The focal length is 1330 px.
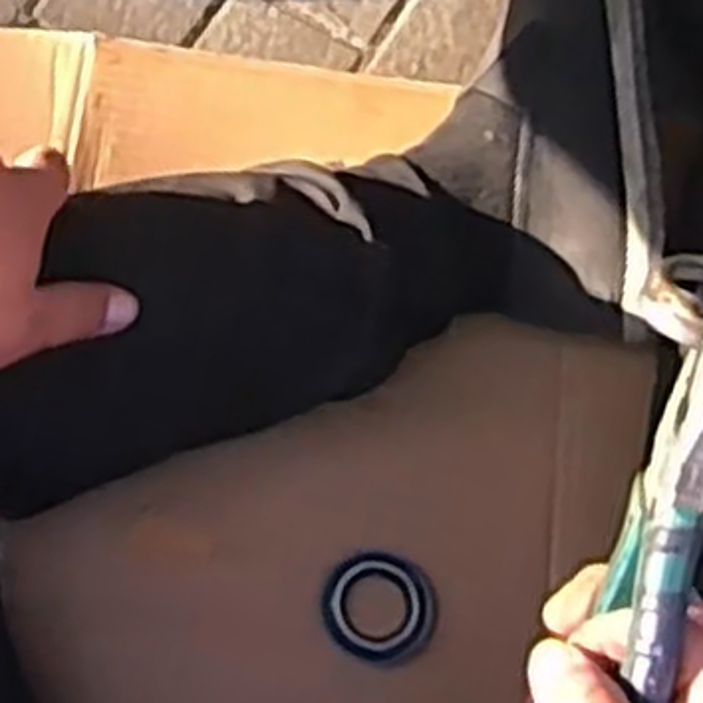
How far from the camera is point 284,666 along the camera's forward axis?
710 millimetres

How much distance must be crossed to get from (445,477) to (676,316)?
264 mm

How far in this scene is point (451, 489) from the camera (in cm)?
74.8

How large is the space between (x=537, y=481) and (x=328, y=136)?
0.755 ft

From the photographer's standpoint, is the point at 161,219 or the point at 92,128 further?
the point at 92,128

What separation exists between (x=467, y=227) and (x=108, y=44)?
25.2 cm

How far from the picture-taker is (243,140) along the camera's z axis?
0.783 m

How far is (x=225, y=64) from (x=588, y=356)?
0.914ft

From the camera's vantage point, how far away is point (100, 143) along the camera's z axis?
775mm

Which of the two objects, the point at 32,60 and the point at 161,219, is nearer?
the point at 161,219

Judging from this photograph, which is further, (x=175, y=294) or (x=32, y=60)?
(x=32, y=60)

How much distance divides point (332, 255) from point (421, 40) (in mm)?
215

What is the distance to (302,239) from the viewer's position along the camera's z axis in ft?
2.172

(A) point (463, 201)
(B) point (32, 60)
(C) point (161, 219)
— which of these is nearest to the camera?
(C) point (161, 219)

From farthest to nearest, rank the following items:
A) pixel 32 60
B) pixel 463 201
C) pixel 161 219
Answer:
pixel 32 60 → pixel 463 201 → pixel 161 219

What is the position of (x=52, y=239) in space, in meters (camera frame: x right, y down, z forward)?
(-0.136, -0.051, 0.594)

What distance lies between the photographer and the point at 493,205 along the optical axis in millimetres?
716

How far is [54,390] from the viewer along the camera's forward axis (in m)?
0.608

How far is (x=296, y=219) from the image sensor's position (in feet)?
2.160

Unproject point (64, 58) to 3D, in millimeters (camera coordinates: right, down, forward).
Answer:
(-174, -178, 784)

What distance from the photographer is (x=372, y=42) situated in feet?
2.688

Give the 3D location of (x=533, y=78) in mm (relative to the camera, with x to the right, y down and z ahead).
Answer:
(99, -150, 728)

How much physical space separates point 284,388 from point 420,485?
0.319 feet
